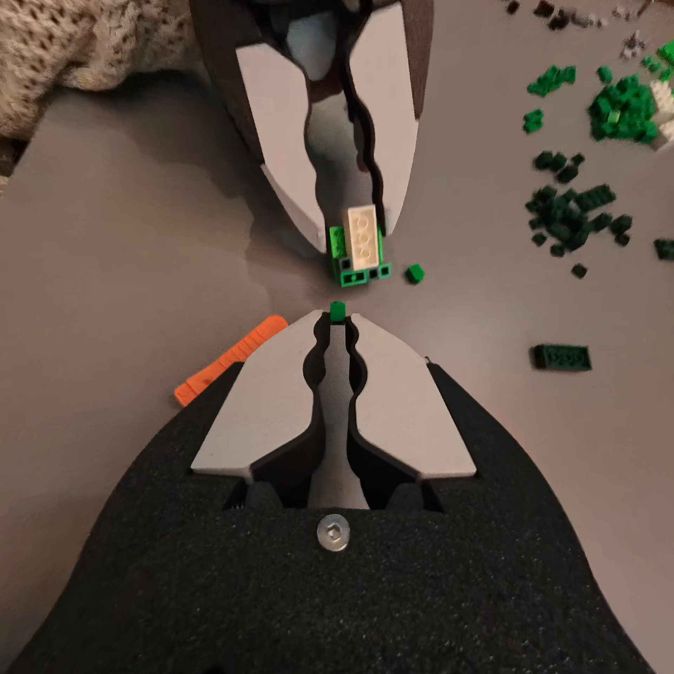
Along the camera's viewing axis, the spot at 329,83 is 160 millimeters out.
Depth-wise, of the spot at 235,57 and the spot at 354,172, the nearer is the spot at 235,57.
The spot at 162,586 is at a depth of 43 millimeters.
